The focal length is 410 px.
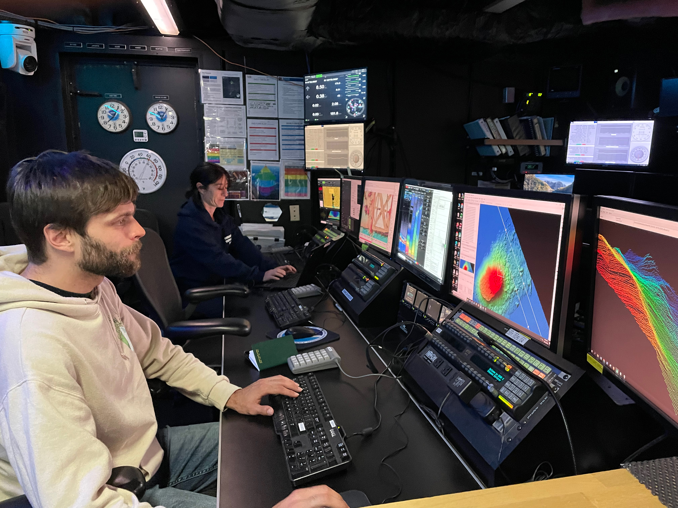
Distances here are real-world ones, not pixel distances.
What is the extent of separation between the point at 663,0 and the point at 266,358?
371cm

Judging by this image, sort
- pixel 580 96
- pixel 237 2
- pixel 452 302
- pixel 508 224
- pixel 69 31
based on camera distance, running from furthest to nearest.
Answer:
pixel 580 96 → pixel 69 31 → pixel 237 2 → pixel 452 302 → pixel 508 224

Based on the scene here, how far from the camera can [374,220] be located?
204cm

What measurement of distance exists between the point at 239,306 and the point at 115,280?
1.05 metres

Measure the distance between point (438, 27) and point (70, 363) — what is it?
342 centimetres

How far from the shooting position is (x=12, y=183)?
3.29ft

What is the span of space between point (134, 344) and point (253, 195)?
2.57 meters

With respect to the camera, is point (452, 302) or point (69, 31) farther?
point (69, 31)

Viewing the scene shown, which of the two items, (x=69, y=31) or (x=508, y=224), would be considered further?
(x=69, y=31)

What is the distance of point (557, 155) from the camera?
4324mm

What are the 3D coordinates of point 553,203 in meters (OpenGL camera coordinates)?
(0.46, 0.11, -0.89)

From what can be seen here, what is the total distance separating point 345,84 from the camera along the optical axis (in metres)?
3.28

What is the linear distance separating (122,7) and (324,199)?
2002 mm

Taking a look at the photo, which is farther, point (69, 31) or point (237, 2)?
point (69, 31)

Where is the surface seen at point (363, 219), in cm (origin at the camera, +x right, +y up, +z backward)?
(13, 18, -219)

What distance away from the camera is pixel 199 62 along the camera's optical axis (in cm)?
353

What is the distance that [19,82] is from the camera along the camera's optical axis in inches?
131

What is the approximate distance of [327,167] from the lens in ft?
11.5

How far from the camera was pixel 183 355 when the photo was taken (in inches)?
57.0

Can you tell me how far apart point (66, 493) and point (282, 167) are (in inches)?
130

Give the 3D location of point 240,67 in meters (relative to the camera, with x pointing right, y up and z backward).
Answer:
(-0.86, 1.63, -3.60)

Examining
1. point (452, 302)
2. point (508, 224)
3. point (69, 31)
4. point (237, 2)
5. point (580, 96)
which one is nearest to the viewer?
point (508, 224)

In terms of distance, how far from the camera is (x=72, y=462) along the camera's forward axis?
31.2 inches
